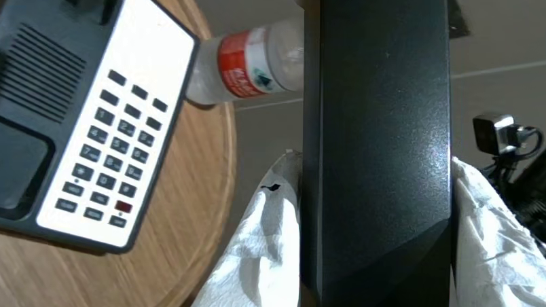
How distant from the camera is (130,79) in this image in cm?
37.7

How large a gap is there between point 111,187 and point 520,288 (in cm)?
34.1

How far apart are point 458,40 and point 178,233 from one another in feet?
2.17

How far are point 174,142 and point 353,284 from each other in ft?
1.38

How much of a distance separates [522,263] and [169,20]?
38.7 centimetres

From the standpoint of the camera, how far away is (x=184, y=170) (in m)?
0.50

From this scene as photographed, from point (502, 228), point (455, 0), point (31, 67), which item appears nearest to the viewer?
point (502, 228)

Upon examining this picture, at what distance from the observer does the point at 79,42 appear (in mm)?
345

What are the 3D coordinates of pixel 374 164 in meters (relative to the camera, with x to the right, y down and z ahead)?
(0.022, 0.002, 0.092)

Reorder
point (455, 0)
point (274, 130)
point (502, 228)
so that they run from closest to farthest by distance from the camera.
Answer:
point (502, 228) → point (455, 0) → point (274, 130)

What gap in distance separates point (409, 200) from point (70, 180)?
30.2cm

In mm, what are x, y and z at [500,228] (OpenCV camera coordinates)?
(44, 14, 79)

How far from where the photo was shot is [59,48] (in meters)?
0.33

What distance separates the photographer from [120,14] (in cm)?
37.0

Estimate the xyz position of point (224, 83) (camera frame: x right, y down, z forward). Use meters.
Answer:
(-0.045, -0.067, 0.450)

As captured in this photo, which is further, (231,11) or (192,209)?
(231,11)

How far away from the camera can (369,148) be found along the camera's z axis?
93mm

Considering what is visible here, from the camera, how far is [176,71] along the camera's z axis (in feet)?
1.36

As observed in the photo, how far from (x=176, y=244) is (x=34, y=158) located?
0.613ft

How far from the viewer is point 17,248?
1.112 feet

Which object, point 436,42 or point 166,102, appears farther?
point 166,102

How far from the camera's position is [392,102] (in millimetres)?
94

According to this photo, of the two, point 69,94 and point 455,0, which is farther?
point 455,0
